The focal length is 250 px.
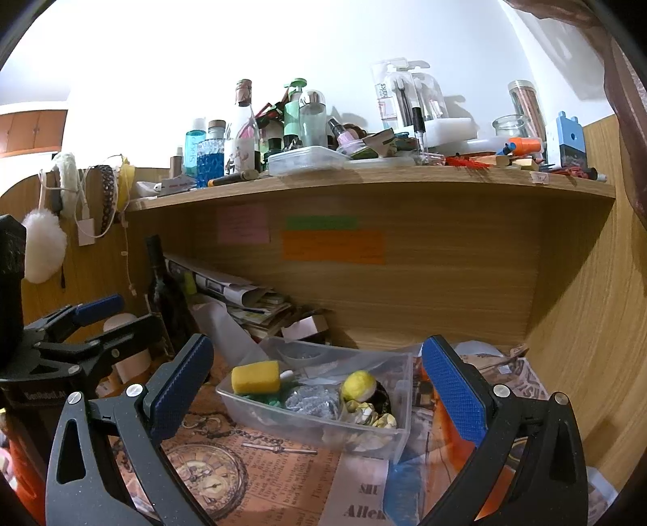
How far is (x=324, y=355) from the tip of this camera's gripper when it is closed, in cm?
32.4

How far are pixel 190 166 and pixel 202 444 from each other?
476mm

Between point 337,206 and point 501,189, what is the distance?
0.972ft

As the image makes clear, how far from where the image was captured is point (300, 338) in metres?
0.461

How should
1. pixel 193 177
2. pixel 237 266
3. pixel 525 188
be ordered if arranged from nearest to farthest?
1. pixel 525 188
2. pixel 193 177
3. pixel 237 266

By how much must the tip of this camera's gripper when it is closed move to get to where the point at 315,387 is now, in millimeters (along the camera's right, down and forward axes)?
(-4, 121, 176)

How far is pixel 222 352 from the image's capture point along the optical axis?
0.418m

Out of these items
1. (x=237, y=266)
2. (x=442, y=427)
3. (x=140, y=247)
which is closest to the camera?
(x=442, y=427)

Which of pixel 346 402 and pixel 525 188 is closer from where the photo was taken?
pixel 525 188

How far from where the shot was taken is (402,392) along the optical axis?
338 mm

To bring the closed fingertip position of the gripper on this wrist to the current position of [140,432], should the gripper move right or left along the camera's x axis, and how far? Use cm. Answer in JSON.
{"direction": "left", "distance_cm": 5.1}

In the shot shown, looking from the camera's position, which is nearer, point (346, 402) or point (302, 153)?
point (302, 153)

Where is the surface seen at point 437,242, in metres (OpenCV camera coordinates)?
(0.212, -0.046, 0.406)

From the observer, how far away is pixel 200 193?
11.48 inches

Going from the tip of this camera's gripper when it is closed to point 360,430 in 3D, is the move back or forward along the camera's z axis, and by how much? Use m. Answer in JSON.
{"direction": "forward", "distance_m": 0.106}

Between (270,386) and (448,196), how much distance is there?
0.406 metres

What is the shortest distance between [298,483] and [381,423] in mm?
129

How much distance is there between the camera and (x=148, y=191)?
372 mm

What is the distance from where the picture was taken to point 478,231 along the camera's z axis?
37.1 cm

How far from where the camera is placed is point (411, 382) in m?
0.297

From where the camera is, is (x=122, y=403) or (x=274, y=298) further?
(x=274, y=298)

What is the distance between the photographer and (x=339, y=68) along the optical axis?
1.260 feet

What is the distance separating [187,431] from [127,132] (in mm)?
996

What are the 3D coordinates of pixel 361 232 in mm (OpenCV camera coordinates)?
(80, -67, 452)

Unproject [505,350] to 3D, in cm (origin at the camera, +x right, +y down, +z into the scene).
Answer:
(38.7, 16.8, 38.8)

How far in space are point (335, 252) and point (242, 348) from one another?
25.5 centimetres

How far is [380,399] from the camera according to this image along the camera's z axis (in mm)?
300
